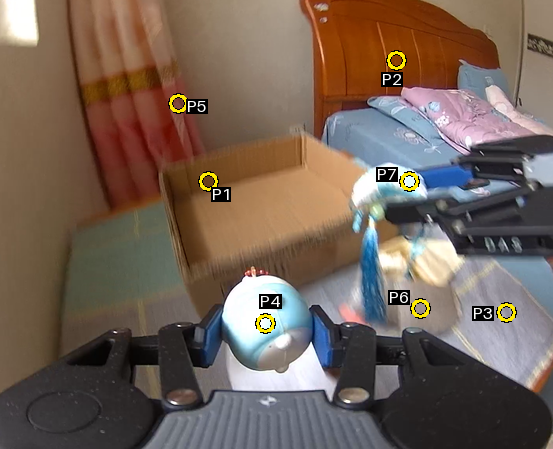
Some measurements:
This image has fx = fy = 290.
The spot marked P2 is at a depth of 48.1 in.
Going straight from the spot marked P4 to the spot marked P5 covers 34.4 in.
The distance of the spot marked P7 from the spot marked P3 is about 9.5 in.
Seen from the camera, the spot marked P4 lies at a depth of 4.5 in.
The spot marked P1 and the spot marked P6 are 14.3 in apart.
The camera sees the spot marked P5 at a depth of 32.3 in.
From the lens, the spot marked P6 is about 9.9 in away.
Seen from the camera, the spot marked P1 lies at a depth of 18.3 in.
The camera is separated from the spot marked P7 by 7.3 in.
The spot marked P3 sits 10.2 in from the camera.
